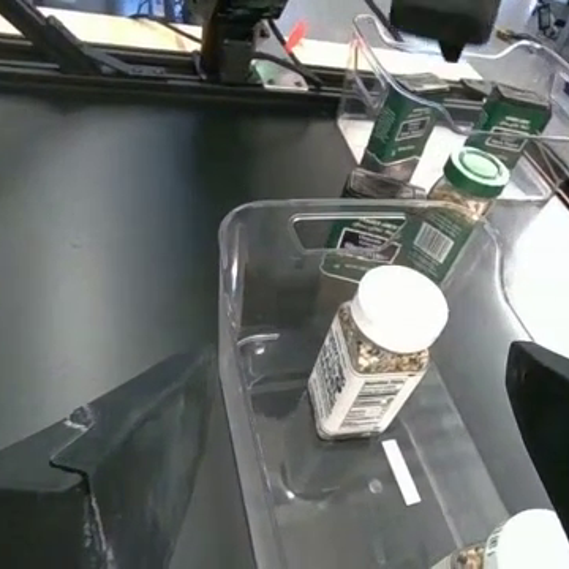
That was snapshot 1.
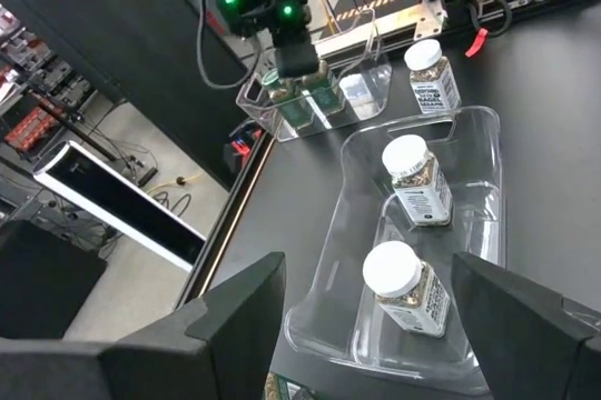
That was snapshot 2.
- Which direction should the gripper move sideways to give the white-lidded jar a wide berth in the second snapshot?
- Left.
